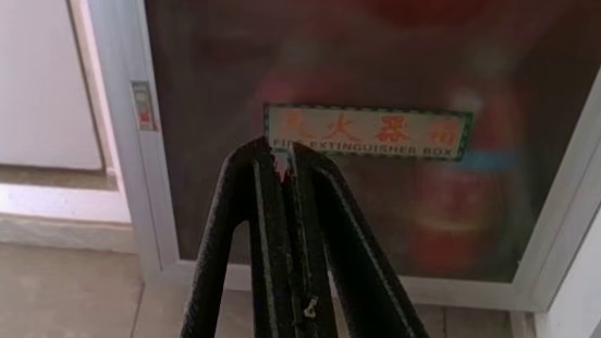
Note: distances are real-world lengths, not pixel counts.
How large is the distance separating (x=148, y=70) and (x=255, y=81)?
140 mm

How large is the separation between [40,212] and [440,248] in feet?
2.632

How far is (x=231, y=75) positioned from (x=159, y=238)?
357 millimetres

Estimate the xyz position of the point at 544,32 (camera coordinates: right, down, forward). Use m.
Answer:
(0.277, -0.157, 0.851)

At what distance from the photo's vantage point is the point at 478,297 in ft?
3.929

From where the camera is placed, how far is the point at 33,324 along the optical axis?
1321 mm

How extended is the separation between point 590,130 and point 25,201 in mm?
1034

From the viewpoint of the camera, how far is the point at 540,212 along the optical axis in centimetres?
105.2

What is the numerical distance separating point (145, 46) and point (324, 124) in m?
0.261

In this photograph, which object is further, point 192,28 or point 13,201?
point 13,201

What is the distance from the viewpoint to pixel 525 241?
110.2 cm

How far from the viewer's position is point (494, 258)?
1139mm

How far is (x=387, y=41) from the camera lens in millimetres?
868

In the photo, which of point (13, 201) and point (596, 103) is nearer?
point (596, 103)

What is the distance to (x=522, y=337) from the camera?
4.236 ft

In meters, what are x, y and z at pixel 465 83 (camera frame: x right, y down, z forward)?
(0.200, -0.106, 0.906)

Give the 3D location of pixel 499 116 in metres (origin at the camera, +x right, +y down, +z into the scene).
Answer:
(0.250, -0.068, 0.940)

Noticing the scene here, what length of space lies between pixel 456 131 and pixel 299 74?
0.224 meters

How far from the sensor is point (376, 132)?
0.970 m

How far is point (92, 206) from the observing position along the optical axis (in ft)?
4.537
